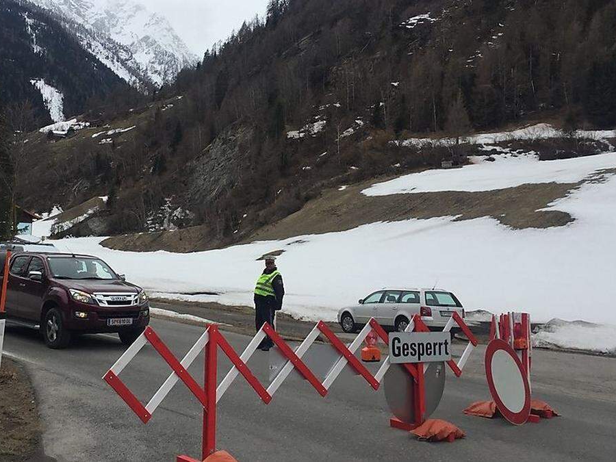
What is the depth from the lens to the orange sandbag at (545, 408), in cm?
705.1
